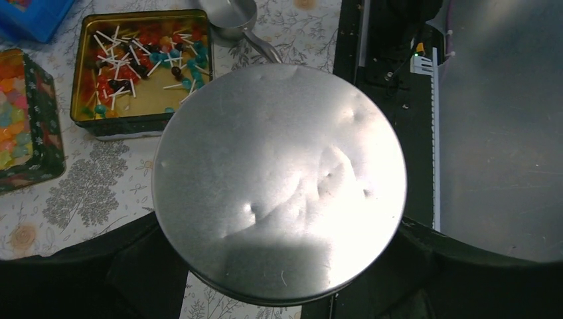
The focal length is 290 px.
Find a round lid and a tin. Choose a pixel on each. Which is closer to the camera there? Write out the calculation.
Round lid: at (280, 177), depth ≈ 8.9 cm
Tin: at (135, 117), depth ≈ 34.8 cm
Compare the depths: 8.9 < 34.8
Closer to the camera: round lid
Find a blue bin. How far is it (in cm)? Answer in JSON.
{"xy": [30, 24], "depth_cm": 38.8}
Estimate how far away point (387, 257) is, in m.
0.10
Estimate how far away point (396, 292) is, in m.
0.10
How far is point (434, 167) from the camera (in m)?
0.40
